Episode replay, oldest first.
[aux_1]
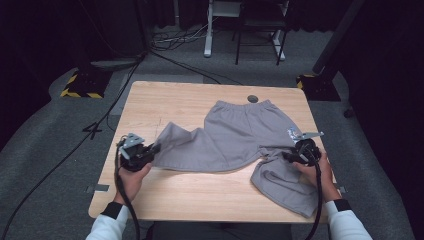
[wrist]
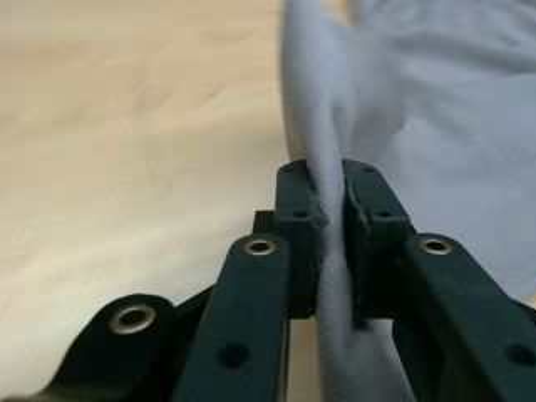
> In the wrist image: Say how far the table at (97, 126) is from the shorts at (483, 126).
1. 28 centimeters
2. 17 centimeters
1. 28 centimeters
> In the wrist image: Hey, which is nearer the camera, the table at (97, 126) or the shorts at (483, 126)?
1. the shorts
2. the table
2. the table
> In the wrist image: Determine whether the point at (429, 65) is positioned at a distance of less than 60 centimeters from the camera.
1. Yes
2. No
1. Yes
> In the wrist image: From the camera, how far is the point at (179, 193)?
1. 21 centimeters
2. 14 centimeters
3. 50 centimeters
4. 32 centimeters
1. 21 centimeters
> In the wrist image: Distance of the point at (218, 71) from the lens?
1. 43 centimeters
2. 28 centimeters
2. 28 centimeters
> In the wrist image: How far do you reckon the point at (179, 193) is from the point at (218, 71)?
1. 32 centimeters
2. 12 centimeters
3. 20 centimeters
2. 12 centimeters
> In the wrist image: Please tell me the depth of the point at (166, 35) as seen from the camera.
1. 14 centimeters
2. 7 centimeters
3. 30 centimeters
3. 30 centimeters
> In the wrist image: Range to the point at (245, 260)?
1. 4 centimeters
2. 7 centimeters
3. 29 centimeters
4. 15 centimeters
2. 7 centimeters
